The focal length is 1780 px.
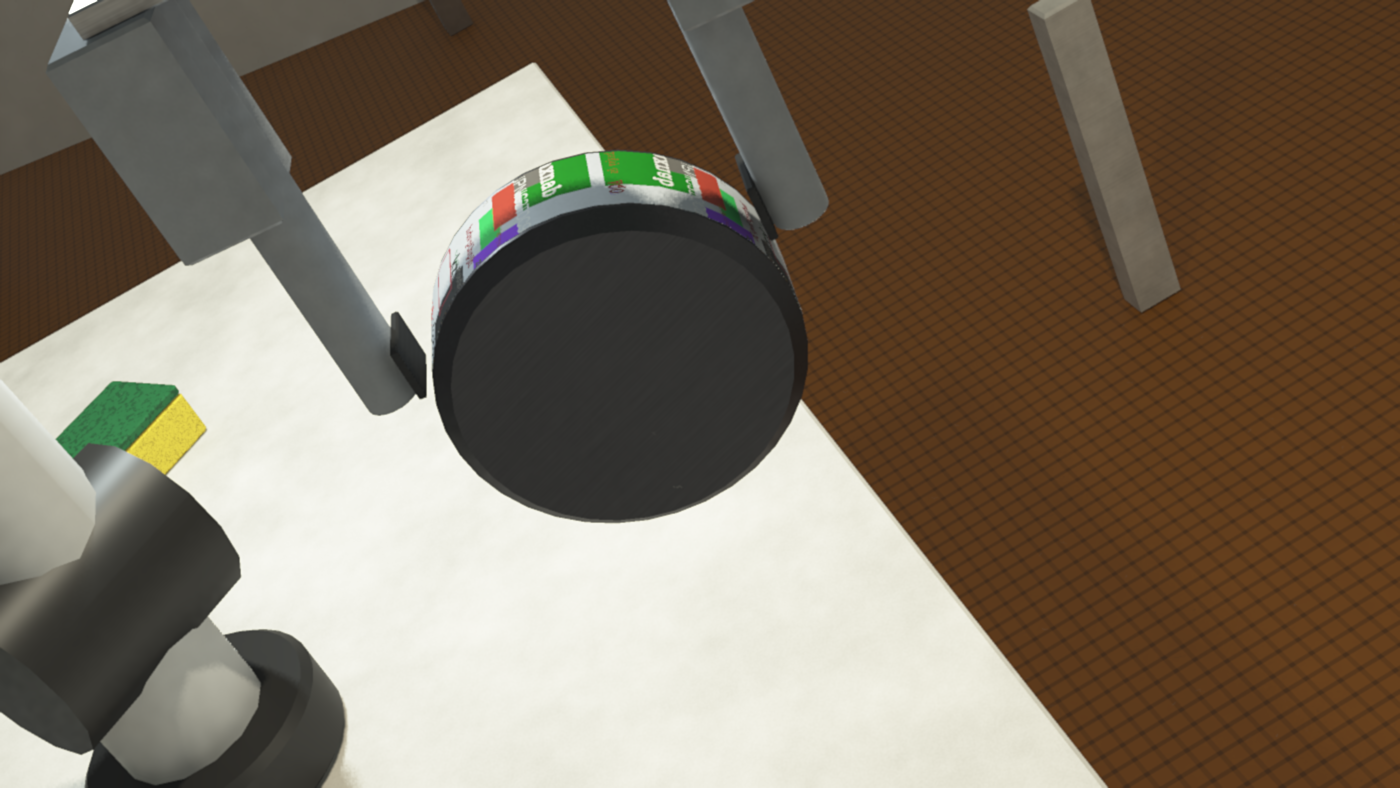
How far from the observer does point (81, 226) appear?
4.093 meters

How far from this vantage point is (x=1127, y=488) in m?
2.092

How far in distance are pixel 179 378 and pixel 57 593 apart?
450 mm

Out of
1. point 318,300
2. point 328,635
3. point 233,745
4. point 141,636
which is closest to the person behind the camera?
point 318,300

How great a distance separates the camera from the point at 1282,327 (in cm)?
219.5

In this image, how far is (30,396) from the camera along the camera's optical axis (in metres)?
1.201

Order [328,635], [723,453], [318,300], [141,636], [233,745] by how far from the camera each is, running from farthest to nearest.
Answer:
[328,635] > [233,745] > [141,636] > [723,453] > [318,300]

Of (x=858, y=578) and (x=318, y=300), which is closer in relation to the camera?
(x=318, y=300)

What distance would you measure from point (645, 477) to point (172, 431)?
699 mm

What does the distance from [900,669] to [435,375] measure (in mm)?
347

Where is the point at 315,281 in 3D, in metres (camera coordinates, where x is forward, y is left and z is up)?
(0.382, 0.083, 0.024)

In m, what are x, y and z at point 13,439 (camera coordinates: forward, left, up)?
(0.691, 0.267, -0.018)

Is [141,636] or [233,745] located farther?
[233,745]

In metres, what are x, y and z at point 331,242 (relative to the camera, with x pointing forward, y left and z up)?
(0.389, 0.081, 0.033)

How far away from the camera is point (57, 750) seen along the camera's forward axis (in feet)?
2.878

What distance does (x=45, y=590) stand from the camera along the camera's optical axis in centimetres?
69.6

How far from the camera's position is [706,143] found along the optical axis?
3.169 metres

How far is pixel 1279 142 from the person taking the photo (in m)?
2.485

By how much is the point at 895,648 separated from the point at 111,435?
53.6cm

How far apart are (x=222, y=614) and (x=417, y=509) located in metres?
0.113

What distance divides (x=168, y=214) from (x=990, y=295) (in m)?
2.188

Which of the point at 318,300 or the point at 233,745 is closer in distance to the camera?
the point at 318,300

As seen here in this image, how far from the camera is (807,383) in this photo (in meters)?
2.503
